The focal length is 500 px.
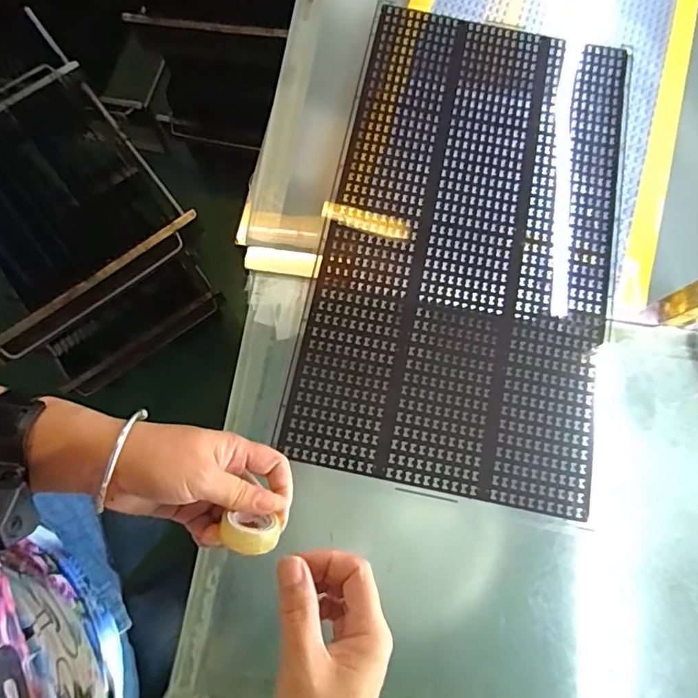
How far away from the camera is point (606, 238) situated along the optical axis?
57.0 centimetres

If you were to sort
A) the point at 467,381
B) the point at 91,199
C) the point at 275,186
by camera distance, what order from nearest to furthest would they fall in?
the point at 467,381 → the point at 275,186 → the point at 91,199

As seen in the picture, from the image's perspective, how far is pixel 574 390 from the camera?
53.7cm

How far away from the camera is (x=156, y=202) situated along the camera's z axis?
44.79 inches

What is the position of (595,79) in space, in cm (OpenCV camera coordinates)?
(31.6, -34.5, 61.8)

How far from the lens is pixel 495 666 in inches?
18.99

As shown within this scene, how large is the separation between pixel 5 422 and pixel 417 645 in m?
0.411

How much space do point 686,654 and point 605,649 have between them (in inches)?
3.03

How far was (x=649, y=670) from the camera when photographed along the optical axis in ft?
1.557

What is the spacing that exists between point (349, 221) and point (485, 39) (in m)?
0.314

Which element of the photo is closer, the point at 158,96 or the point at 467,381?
the point at 467,381

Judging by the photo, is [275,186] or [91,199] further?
[91,199]

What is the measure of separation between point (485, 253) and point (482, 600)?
0.367 metres

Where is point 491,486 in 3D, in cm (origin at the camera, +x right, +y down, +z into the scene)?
(14.8, 14.3, 51.6)

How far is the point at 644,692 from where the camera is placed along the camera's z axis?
471 mm

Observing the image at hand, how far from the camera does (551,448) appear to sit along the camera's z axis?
1.712 feet

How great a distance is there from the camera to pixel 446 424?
0.530 metres

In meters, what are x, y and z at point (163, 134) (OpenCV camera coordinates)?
(-0.464, -0.537, 1.231)

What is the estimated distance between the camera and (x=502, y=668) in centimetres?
48.1

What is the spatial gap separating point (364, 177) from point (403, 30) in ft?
0.718

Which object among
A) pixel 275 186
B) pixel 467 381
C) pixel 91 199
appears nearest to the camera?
pixel 467 381

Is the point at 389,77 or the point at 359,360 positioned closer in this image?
the point at 359,360

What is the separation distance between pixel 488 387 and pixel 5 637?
1.455 ft
